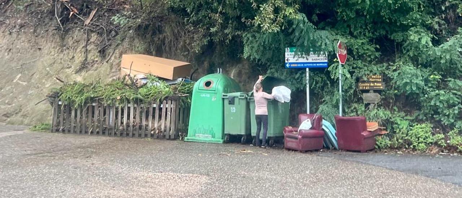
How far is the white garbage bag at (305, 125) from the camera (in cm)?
923.4
